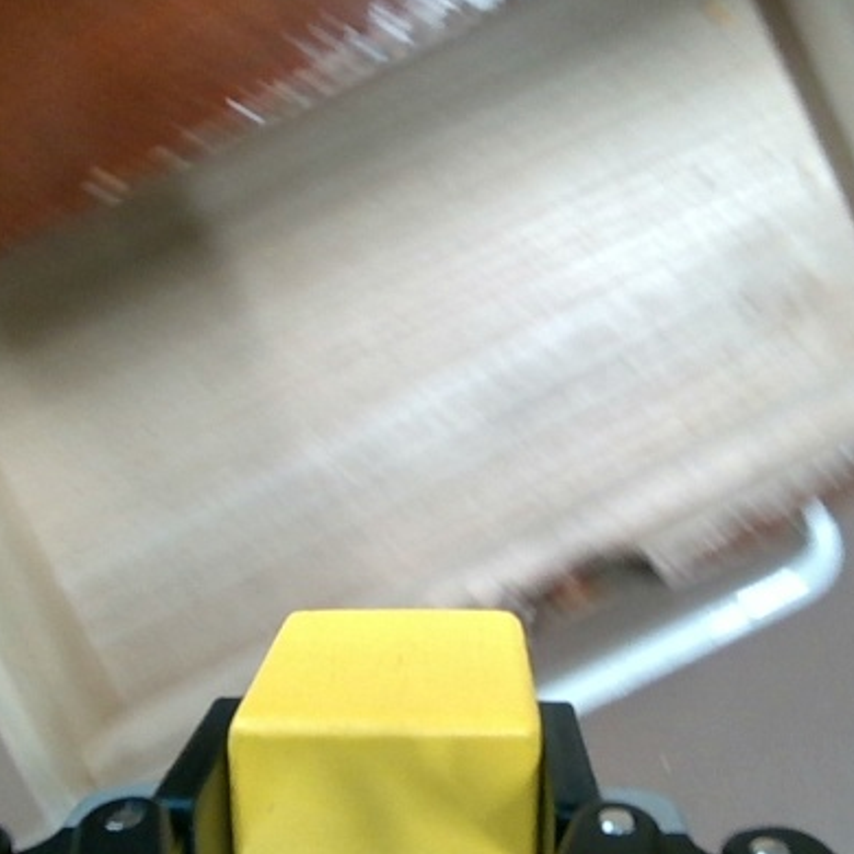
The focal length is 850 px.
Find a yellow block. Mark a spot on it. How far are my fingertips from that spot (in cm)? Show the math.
Where the fingertips would meet: at (398, 747), depth: about 16.4 cm
Yellow block: at (388, 725), depth: about 13.1 cm
Forward = object depth - fingertip depth = 13.1 - 16.4 = -3.3 cm
Right of the fingertips: about 0.1 cm
Down from the fingertips: about -1.5 cm
Total distance = sqrt(forward^2 + right^2 + down^2) = sqrt((-3.3)^2 + 0.1^2 + (-1.5)^2) = 3.6 cm
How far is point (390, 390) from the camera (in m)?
0.286
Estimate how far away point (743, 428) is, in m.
0.289
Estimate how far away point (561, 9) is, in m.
0.281
